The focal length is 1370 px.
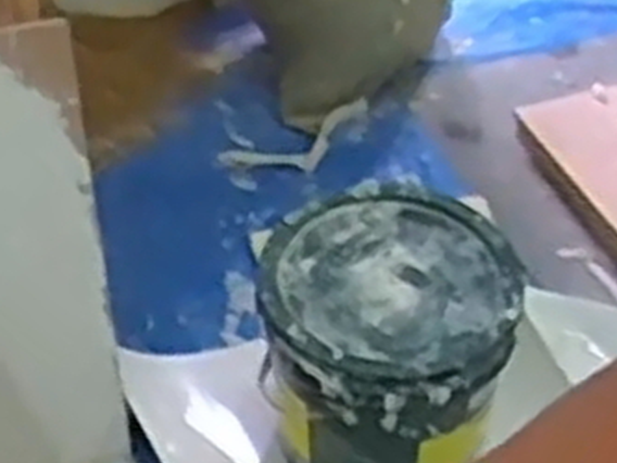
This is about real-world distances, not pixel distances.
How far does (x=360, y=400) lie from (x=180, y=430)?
14.37 inches

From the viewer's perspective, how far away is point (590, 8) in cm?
282.7

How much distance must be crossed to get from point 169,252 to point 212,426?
1.158 feet

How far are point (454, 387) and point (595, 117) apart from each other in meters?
0.961

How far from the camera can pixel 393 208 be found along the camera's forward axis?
177.3 centimetres

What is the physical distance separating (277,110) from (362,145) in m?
0.165

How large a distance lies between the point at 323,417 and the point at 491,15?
53.38 inches

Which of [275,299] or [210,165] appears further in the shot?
[210,165]

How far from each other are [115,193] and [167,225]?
100 mm

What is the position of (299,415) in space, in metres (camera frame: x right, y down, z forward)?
(-0.013, 0.231, 1.753)

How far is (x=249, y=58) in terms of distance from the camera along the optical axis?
100.44 inches

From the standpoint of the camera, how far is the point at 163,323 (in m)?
2.073

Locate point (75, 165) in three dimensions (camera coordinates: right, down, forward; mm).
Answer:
(-293, -82, 1705)

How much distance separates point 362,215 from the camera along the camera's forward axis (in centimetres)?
177.4

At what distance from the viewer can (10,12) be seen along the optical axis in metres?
1.615

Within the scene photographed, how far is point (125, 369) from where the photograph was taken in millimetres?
1890

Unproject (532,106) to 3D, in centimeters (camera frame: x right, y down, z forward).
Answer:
(39.4, -22.3, 247.6)

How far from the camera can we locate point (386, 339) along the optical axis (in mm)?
1619

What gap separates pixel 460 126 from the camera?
2490 millimetres
